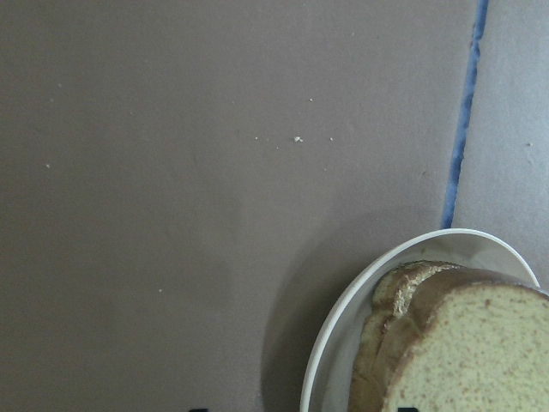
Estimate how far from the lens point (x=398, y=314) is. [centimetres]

21.5 cm

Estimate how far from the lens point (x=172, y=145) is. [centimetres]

20.1 cm

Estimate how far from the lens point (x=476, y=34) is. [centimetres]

27.9 cm

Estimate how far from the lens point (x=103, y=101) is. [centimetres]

18.7 cm

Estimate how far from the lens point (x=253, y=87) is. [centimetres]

21.6 cm

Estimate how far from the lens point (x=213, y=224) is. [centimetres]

21.1 cm

